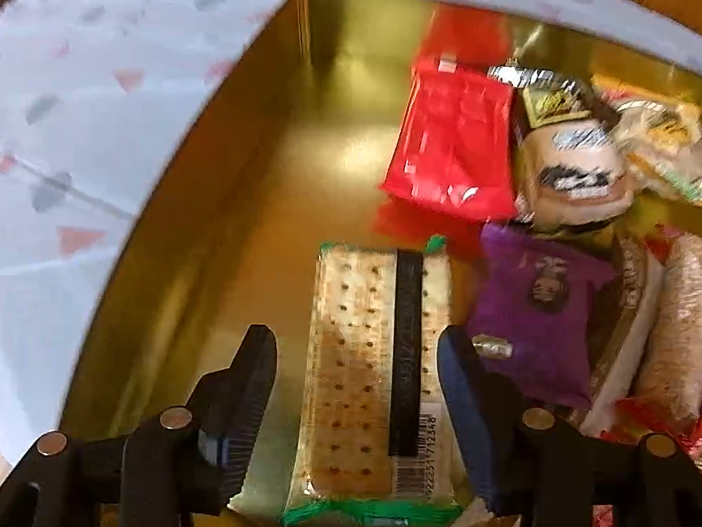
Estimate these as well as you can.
the red snack packet at 449,164 width, estimated	52 mm.
